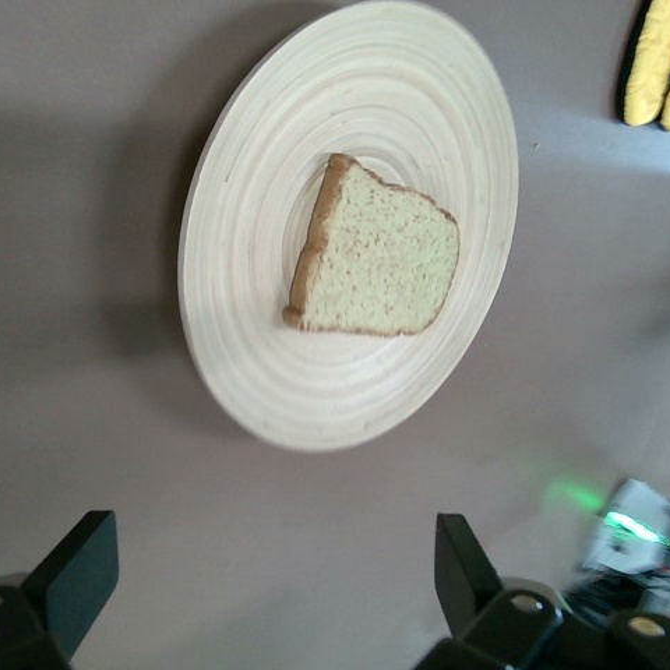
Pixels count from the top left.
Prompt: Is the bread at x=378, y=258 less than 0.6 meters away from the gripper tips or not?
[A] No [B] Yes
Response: [B] Yes

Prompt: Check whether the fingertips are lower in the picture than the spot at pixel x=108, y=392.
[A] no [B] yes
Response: [B] yes

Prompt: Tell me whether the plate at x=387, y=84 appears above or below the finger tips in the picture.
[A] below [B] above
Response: [B] above

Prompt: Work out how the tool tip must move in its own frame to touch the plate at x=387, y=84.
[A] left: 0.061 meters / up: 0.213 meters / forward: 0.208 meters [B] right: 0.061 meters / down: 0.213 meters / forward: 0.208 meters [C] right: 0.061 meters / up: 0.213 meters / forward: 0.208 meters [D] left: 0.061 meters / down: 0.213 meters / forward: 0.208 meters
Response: [C] right: 0.061 meters / up: 0.213 meters / forward: 0.208 meters

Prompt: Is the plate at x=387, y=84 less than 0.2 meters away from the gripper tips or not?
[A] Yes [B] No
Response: [B] No

